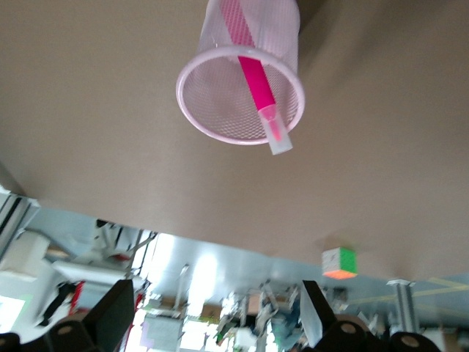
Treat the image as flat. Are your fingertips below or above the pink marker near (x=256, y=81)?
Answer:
Below
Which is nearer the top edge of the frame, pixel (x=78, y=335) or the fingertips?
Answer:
The fingertips
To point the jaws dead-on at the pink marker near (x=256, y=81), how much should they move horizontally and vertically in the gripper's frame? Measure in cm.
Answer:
2.4 cm right, 12.5 cm up
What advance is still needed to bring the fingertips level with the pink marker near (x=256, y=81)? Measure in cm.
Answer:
Approx. 4.0 cm
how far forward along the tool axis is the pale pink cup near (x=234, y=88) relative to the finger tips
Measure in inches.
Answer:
Approx. 3.7 in
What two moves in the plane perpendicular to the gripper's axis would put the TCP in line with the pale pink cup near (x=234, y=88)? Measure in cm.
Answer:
0.8 cm right, 13.3 cm up
